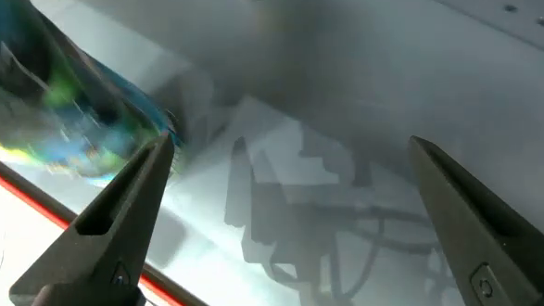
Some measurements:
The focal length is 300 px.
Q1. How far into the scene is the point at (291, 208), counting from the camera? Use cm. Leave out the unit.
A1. 22.9

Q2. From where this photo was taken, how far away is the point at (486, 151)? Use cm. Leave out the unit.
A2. 24.2

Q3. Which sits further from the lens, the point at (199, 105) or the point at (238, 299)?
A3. point at (199, 105)

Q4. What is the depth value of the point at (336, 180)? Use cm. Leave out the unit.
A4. 23.5

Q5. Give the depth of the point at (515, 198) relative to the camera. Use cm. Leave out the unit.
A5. 23.1

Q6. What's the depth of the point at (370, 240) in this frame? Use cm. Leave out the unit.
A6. 22.2

